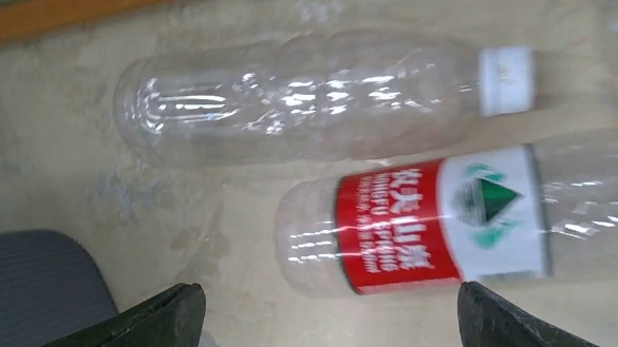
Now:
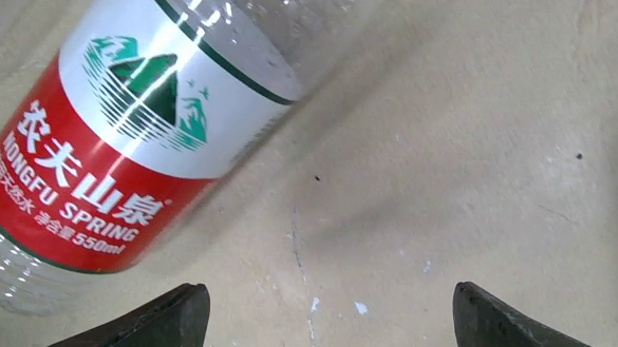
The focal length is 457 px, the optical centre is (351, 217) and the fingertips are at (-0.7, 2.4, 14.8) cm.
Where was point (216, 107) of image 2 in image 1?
[514, 235]
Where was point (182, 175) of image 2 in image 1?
[454, 257]
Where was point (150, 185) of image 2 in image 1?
[435, 247]
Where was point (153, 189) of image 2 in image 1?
[434, 251]
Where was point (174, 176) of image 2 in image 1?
[450, 254]
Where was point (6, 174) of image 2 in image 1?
[366, 187]
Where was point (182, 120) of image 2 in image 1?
[491, 227]
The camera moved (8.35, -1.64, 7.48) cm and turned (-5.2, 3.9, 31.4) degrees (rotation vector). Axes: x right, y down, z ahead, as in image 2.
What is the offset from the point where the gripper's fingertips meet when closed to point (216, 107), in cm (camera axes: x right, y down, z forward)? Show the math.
Match in image 1: (514, 235)
Lens distortion: small
With the camera's turn undone = (514, 235) rotated by (5.2, -3.9, -31.4) degrees = (457, 117)
Shift in x = 457 - 216 = 241 px
Pixels from centre = 457 - 351 = 106 px
Depth = (focal length * move right - pixels from centre * move ahead) / shift = (457 * 8.35 - 106 * 7.48) / 241 = (3815.95 - 792.88) / 241 = 3023.07 / 241 = 12.5 cm
Right of the camera = (x - centre x) * depth / focal length = (216 - 351) * 12.5 / 457 = -3.7 cm
Down from the camera = (y - centre y) * depth / focal length = (107 - 217) * 12.5 / 457 = -3.0 cm
Offset = (right, down, depth) - fingertips = (-3.7, -3.0, 12.5) - (-0.7, 2.4, 14.8) = (-3.0, -5.4, -2.3) cm
Between the fingers? no
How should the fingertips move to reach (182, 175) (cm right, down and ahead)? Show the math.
Match in image 1: (454, 257)
Lens distortion: small
With the camera's turn undone = (454, 257) rotated by (5.2, -3.9, -31.4) degrees = (418, 167)
Shift in x = 418 - 182 = 236 px
Pixels from centre = 418 - 351 = 67 px
Depth = (focal length * move right - pixels from centre * move ahead) / shift = (457 * 8.35 - 67 * 7.48) / 236 = (3815.95 - 501.16) / 236 = 3314.79 / 236 = 14.0 cm
Right of the camera = (x - centre x) * depth / focal length = (182 - 351) * 14.0 / 457 = -5.2 cm
Down from the camera = (y - centre y) * depth / focal length = (175 - 217) * 14.0 / 457 = -1.3 cm
Offset = (right, down, depth) - fingertips = (-5.2, -1.3, 14.0) - (-0.7, 2.4, 14.8) = (-4.5, -3.7, -0.8) cm
Between the fingers? no
